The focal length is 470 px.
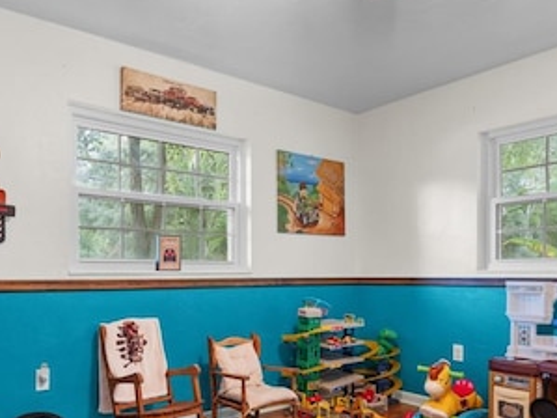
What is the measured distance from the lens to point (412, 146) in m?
4.55

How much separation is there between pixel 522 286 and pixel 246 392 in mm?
2074

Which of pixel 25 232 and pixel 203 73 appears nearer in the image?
pixel 25 232

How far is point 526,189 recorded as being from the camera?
3974 mm

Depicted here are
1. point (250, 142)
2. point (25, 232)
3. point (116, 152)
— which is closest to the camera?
point (25, 232)

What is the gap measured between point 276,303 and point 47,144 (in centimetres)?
216

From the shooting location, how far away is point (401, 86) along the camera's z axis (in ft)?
14.3

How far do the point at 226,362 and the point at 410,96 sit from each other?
286cm

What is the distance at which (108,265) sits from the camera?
10.1 feet

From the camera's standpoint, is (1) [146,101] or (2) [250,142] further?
(2) [250,142]

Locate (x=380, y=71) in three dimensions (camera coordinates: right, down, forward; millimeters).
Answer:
(731, -1009, 4024)

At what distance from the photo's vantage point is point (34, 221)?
2725 millimetres

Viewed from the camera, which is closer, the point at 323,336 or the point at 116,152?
the point at 116,152

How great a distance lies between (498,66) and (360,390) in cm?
274

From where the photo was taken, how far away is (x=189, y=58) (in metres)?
3.59

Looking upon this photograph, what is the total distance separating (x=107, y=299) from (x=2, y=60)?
5.14 ft

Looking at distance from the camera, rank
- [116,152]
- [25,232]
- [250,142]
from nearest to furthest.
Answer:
[25,232]
[116,152]
[250,142]

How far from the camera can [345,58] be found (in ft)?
12.3

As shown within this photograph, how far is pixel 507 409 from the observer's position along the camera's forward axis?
3327 mm

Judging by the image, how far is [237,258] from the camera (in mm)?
3878

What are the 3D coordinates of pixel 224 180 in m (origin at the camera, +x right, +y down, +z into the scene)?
(-0.48, -0.21, 3.92)

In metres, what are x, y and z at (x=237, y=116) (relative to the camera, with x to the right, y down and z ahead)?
(-0.37, -0.71, 3.94)

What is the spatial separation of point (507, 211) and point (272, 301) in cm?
195
